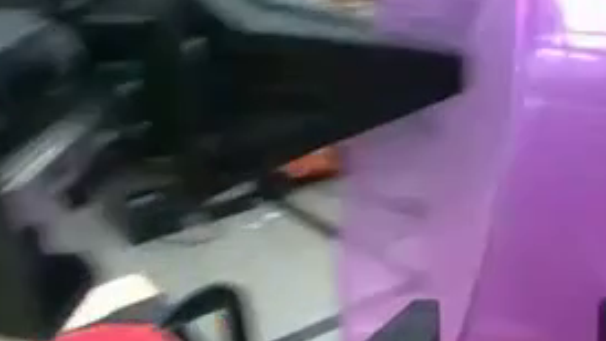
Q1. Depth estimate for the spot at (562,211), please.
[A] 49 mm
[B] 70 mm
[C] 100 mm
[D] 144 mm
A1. [C]

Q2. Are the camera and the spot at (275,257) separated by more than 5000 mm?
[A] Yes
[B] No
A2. [B]

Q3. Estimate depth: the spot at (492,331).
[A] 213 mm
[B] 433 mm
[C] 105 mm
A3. [C]

